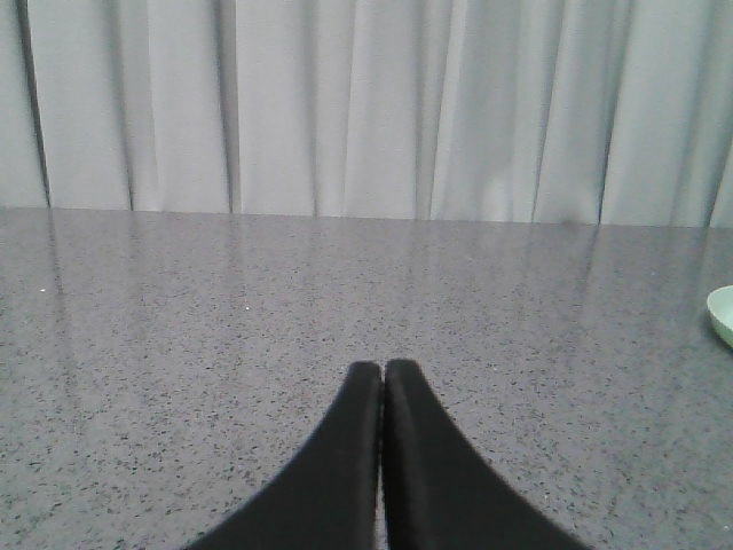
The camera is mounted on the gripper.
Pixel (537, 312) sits 483 millimeters from the camera.
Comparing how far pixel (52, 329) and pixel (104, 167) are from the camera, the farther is pixel (104, 167).
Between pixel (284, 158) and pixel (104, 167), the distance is 234 millimeters.
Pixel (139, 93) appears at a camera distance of 729 millimeters.
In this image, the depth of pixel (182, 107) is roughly 716 millimeters.
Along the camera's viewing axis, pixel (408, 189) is 758 millimeters out.
